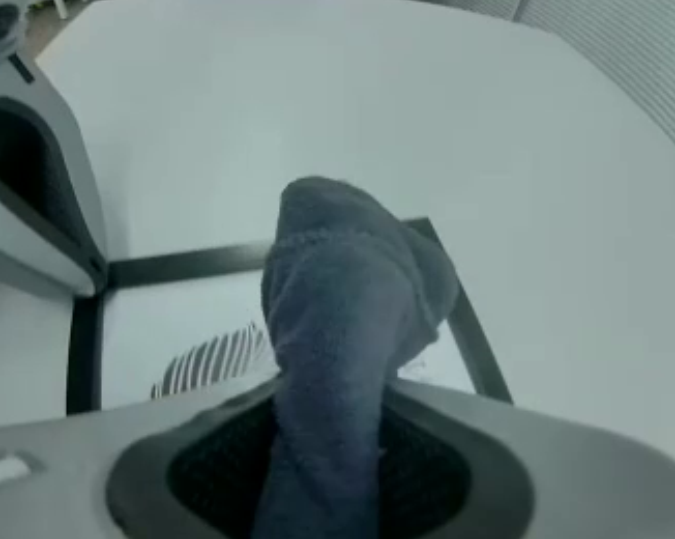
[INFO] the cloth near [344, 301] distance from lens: 9.4 centimeters.
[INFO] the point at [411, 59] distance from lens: 31.2 centimeters.
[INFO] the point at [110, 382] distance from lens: 12.5 centimeters.
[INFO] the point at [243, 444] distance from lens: 8.2 centimeters.
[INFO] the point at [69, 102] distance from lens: 20.6 centimeters.
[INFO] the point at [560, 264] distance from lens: 20.2 centimeters.
